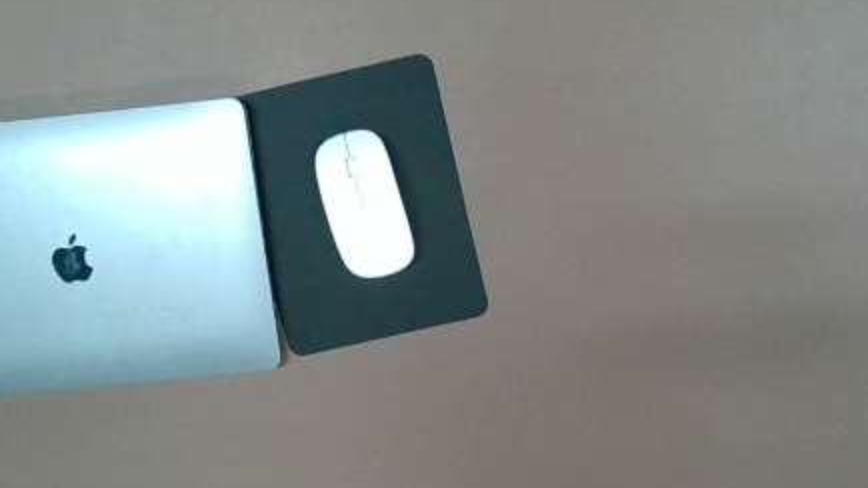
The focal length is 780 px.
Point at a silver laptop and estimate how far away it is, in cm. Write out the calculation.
Pixel: (81, 249)
Opposite edges: (53, 118), (81, 387)
Span in pixels = sqrt((81 - 53)^2 + (387 - 118)^2) = 270 px
Physical span ≈ 20.9 cm
Distance = focal length * physical span / span in pixels = 780 * 20.9 / 270 = 60.4 cm
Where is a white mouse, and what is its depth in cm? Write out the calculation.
Pixel: (369, 225)
Opposite edges: (342, 135), (384, 275)
Span in pixels = sqrt((384 - 342)^2 + (275 - 135)^2) = 146 px
Physical span ≈ 11.0 cm
Distance = focal length * physical span / span in pixels = 780 * 11.0 / 146 = 58.8 cm
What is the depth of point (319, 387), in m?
0.628
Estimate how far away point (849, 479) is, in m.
0.652
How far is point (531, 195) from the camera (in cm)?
60.8
